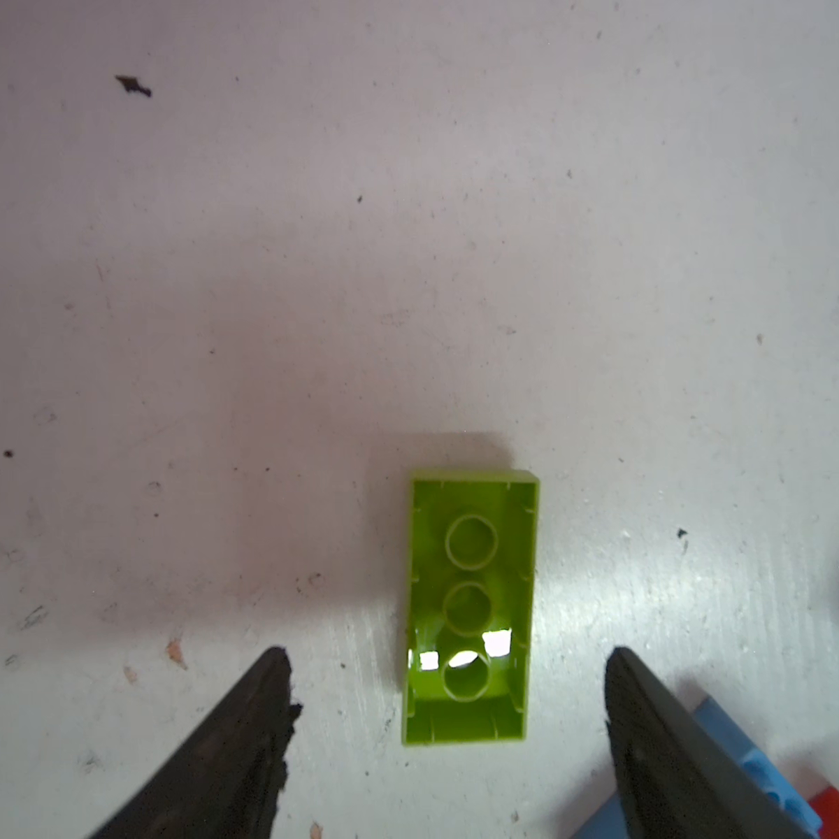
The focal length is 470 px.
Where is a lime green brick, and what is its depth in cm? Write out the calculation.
Position in the image: (467, 603)
Opposite edges: (465, 741), (476, 471)
Apparent size = sqrt((476 - 465)^2 + (741 - 471)^2) = 270 px
Physical size: about 6.5 cm
Depth = focal length * physical size / apparent size = 470 * 6.5 / 270 = 11.3 cm
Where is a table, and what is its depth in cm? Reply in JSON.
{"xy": [137, 291], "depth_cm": 11.3}
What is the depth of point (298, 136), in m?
0.113
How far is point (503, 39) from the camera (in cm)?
11.6
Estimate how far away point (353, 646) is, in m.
0.128
